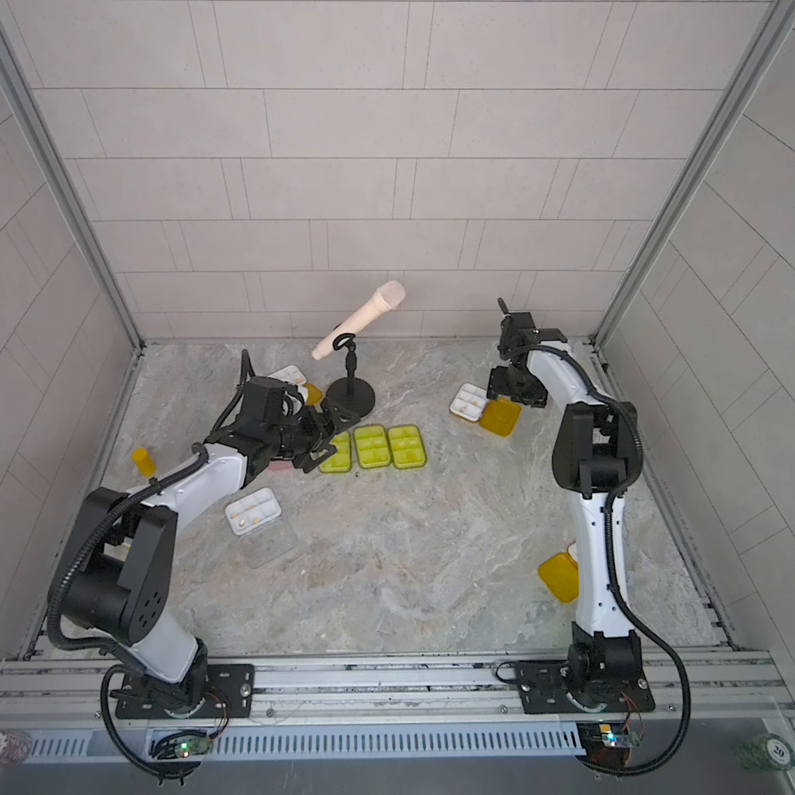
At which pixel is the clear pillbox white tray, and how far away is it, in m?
(244, 513), 0.913 m
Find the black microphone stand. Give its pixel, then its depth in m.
(358, 395), 1.113 m
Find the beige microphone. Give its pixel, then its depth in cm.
(388, 295), 86.5 cm
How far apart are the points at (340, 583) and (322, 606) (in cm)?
4.7
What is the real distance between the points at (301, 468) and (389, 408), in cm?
33.3
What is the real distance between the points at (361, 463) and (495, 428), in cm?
31.0
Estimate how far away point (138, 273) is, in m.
1.105
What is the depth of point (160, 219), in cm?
101.2
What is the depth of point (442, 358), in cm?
119.6
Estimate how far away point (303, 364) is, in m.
1.176
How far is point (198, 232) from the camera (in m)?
1.042
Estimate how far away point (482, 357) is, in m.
1.198
